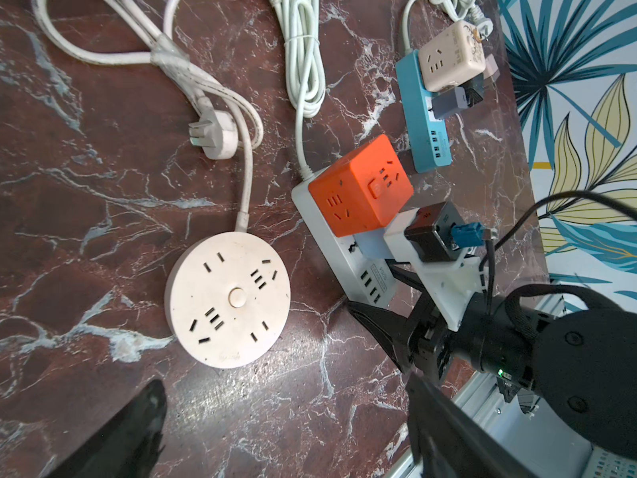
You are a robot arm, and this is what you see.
Prompt: how far forward must the claw go to be level with the orange socket cube
I need it in cm. A rough figure will do. Leave out the unit.
Response: 15

Prompt: Where does the orange socket cube sit laterally compared with the fingertips? I need it in cm. A rough figure will do.
Response: 6 right

